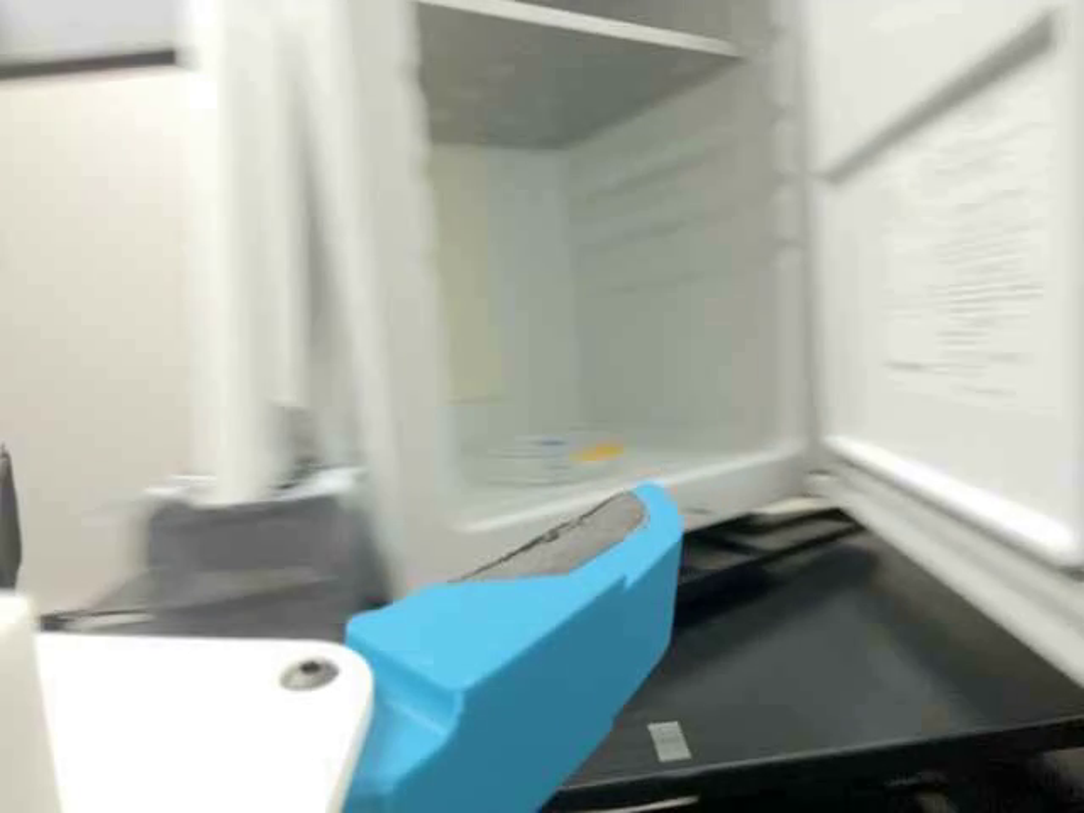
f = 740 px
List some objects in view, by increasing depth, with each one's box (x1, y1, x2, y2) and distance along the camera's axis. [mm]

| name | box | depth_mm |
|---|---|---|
| white mini fridge | [196, 0, 1084, 679] | 548 |
| yellow object | [572, 442, 625, 462] | 590 |

